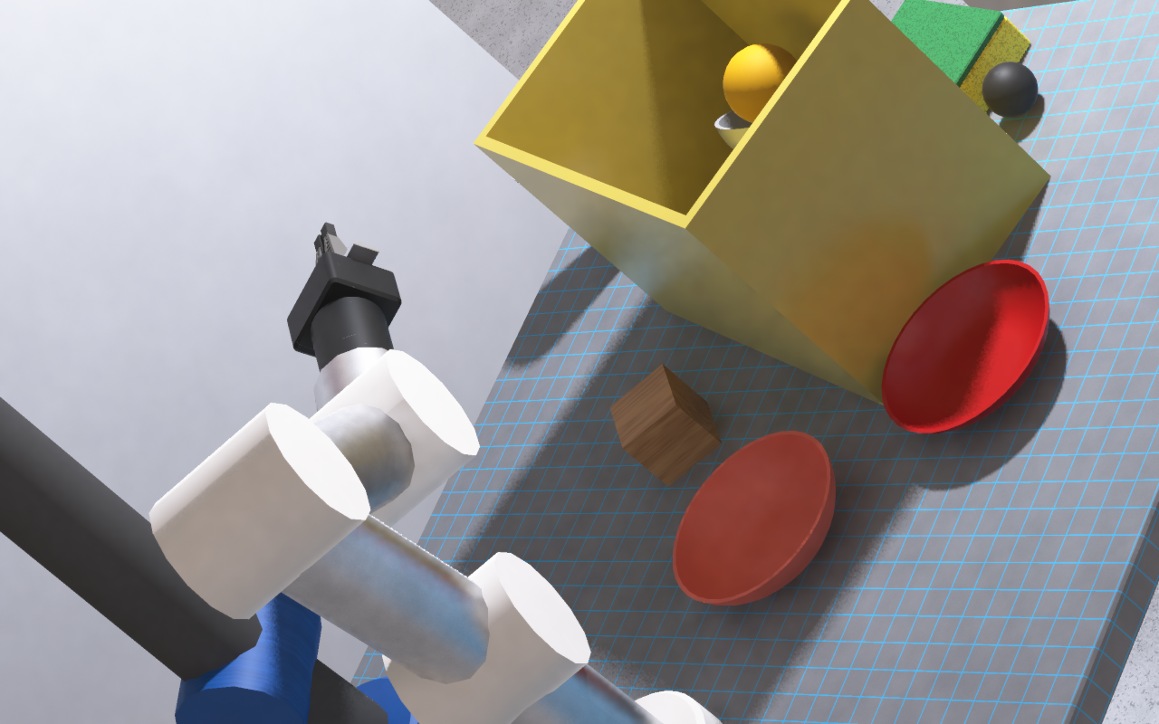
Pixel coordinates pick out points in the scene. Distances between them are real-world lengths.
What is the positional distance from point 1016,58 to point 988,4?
60.4cm

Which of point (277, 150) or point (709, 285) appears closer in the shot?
point (709, 285)

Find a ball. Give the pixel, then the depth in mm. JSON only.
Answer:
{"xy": [755, 78], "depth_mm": 2872}

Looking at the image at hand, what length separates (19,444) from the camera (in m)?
2.76

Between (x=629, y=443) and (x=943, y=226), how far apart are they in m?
0.28

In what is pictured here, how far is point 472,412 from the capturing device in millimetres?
3446

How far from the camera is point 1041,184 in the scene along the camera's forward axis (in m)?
2.88

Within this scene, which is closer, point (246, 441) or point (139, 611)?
point (246, 441)

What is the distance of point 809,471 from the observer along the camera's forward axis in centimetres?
285.2

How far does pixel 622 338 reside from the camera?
312.9cm

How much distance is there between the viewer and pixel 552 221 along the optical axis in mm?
3510

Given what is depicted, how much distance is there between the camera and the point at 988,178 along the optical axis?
112.42 inches

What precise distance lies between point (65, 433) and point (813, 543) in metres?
0.69

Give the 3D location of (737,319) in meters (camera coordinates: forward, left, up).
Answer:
(2.933, -0.112, 0.031)

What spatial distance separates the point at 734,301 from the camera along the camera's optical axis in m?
2.88

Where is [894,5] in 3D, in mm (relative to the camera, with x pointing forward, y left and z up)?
(4372, -333, 377)

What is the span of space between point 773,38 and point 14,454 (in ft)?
2.13
